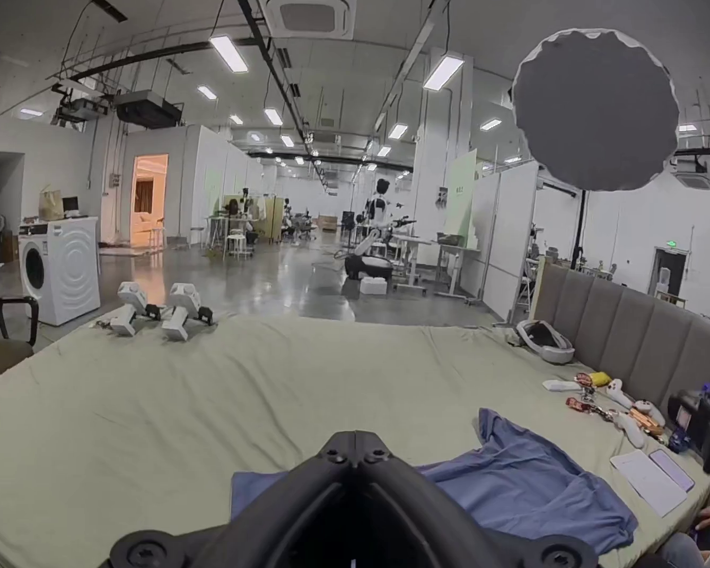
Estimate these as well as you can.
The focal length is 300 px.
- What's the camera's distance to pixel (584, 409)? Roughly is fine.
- 2 feet
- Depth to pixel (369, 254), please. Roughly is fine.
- 15 feet
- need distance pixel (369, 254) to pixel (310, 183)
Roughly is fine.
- 12 feet
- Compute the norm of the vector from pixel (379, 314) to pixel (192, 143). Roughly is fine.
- 20 feet
